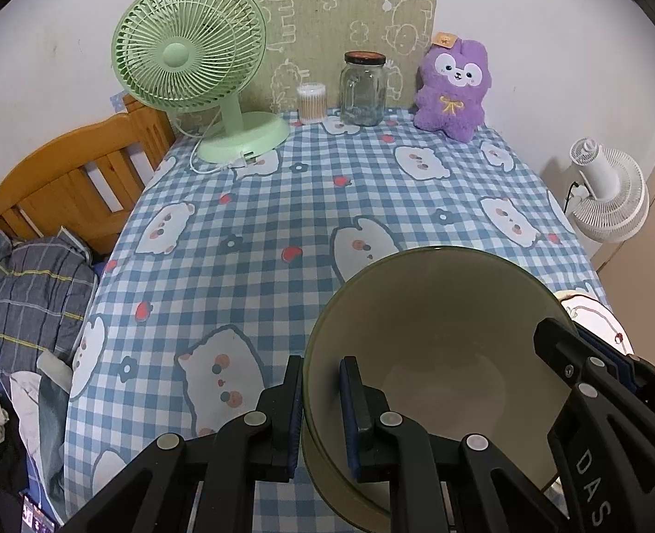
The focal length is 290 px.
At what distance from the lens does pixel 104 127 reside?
0.436m

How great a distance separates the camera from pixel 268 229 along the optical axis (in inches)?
12.98

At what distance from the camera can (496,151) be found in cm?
43.6

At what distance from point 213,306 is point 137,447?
16.5 centimetres

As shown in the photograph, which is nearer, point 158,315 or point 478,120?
point 158,315

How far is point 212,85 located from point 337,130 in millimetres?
248

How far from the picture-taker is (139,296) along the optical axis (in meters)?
0.277

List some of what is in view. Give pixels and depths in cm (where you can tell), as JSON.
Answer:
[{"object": "cotton-swab tub", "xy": [311, 103], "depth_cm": 45.7}, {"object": "green fan", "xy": [192, 59]}, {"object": "glass jar", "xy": [362, 89]}, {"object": "blue checked cloth", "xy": [271, 226], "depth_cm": 33.3}, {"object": "purple plush", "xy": [452, 92], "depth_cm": 40.6}]

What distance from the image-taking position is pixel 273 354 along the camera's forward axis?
23.9cm

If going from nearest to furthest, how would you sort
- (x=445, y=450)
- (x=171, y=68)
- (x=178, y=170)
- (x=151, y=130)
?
(x=445, y=450) → (x=171, y=68) → (x=178, y=170) → (x=151, y=130)

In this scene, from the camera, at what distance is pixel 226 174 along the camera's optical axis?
0.402 metres

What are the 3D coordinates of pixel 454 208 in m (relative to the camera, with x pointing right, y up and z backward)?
(0.168, 0.079, -0.347)

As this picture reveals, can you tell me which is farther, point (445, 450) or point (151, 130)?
point (151, 130)

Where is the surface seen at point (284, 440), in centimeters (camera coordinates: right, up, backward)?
(-1.2, -4.8, -6.8)

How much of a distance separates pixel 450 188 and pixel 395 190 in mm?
88

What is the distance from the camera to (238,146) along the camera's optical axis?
0.421m

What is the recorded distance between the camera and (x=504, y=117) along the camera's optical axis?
531mm

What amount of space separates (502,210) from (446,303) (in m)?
0.297
